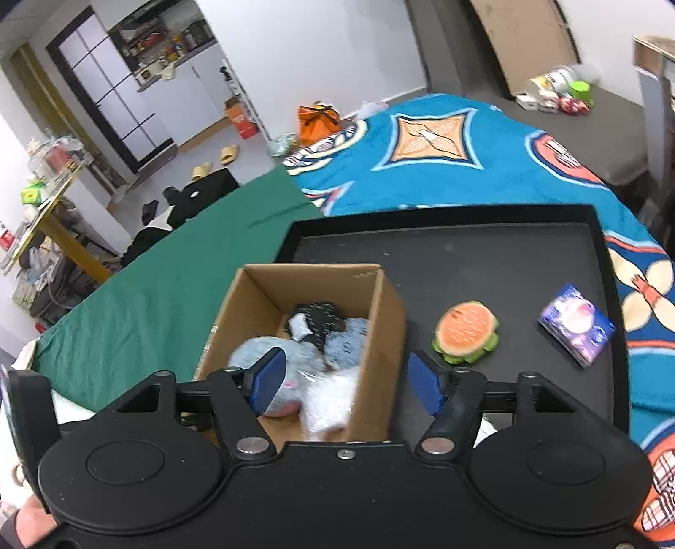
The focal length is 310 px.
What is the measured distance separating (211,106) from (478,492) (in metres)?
2.815

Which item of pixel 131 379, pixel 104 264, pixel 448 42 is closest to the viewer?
pixel 131 379

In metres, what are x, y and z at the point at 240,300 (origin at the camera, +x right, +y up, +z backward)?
(-0.108, -0.022, -0.309)

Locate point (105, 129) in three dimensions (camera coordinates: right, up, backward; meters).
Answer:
(-2.417, 1.500, -2.185)

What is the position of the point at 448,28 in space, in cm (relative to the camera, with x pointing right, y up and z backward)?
(23.2, 56.8, -51.6)

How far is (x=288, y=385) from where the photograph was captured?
261 mm

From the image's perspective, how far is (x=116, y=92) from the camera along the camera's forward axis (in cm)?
200.3

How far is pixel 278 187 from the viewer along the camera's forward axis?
1.916 feet

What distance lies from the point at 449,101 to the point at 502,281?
0.455 m

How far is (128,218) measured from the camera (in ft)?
6.803

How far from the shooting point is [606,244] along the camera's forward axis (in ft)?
0.819

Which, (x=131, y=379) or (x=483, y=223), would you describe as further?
(x=131, y=379)

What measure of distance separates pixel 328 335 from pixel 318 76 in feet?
4.653

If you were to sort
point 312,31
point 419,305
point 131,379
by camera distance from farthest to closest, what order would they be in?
point 312,31
point 131,379
point 419,305

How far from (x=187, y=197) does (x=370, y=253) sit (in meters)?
1.156

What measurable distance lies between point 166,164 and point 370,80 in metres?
2.048

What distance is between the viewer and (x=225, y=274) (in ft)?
1.624

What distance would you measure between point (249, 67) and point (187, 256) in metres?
1.109

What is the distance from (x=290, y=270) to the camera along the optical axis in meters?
0.296

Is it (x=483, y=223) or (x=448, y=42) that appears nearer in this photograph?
(x=483, y=223)

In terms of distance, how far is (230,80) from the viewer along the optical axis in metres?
1.405

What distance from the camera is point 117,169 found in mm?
2473
